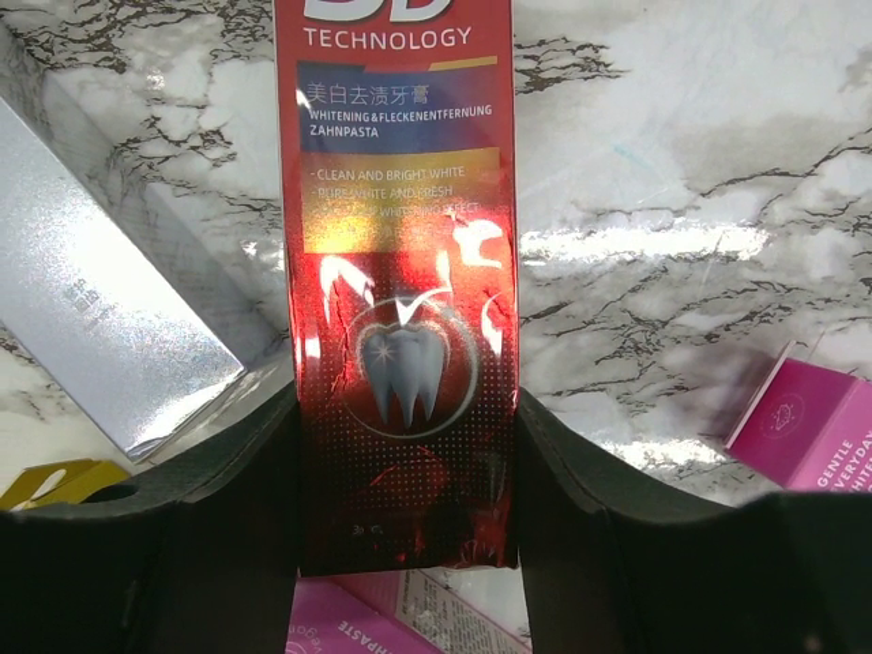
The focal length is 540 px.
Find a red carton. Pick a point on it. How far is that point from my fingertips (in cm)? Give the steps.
Where the fingertips would meet: pixel (416, 401), depth ≈ 14.9 cm
Red carton: pixel (398, 123), depth ≈ 12.3 cm
Ahead = object depth - fingertip depth = 12.3 - 14.9 = -2.6 cm
Right of the fingertips ≈ -0.3 cm
Down from the fingertips ≈ -6.7 cm
Straight-line distance = sqrt(ahead^2 + right^2 + down^2) = sqrt((-2.6)^2 + (-0.3)^2 + (-6.7)^2) = 7.2 cm
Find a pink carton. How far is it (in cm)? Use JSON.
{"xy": [804, 432], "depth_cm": 14.7}
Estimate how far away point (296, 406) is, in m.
0.119
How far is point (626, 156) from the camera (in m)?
0.168
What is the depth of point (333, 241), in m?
0.122
